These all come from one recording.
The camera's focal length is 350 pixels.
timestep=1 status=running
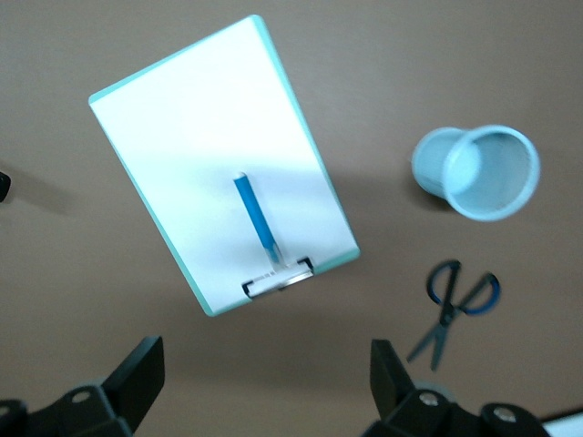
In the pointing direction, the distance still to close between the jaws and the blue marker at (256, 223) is 27.1 centimeters.
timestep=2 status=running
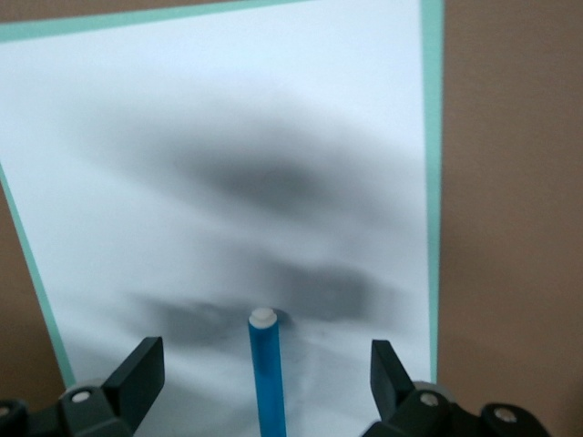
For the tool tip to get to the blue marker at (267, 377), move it 0.3 centimeters to the left, 2.9 centimeters down and 2.5 centimeters forward.
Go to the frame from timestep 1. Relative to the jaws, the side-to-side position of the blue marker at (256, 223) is 3.1 centimeters to the left.
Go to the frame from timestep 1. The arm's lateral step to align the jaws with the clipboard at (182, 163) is 12.0 centimeters to the left.
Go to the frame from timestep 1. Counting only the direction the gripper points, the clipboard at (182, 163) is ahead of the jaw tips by 27.4 centimeters.
